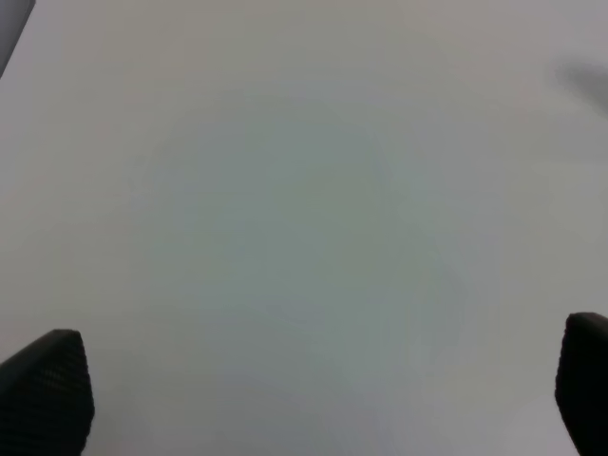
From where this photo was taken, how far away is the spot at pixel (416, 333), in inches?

15.0 inches

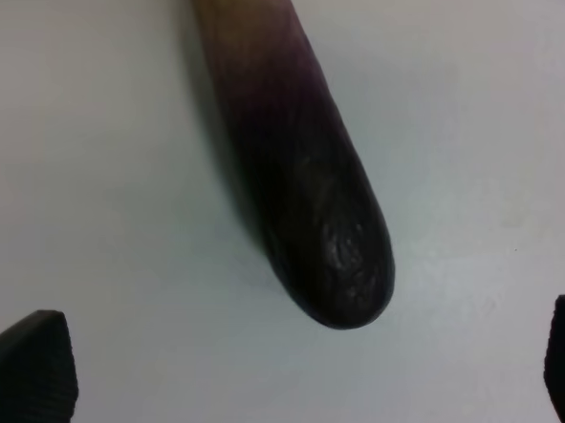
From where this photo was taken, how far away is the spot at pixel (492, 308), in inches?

9.9 inches

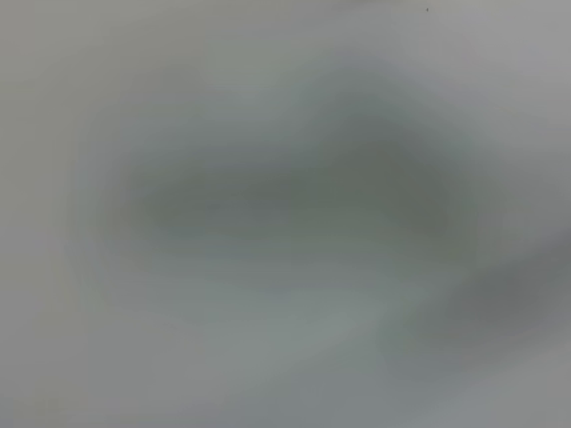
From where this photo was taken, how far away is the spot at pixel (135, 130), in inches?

17.8 inches

